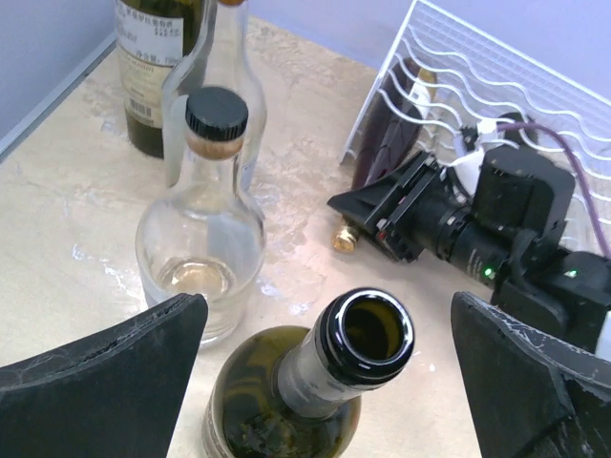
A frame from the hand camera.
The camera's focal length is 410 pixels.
The z-distance from the camera to the point at (33,102) is 51.2 cm.
In this photo, of the point at (132,330) and the point at (366,414), the one closer to the camera is the point at (132,330).
The vector from the point at (300,235) to the point at (132,330) has a length of 36.7 cm.
The point at (300,235) has a depth from the camera of 47.3 cm.
Taking depth into account, the point at (370,55) and the point at (33,102) are 47.2 cm apart.
In this image, the depth of the point at (320,282) is roughly 44.7 cm.
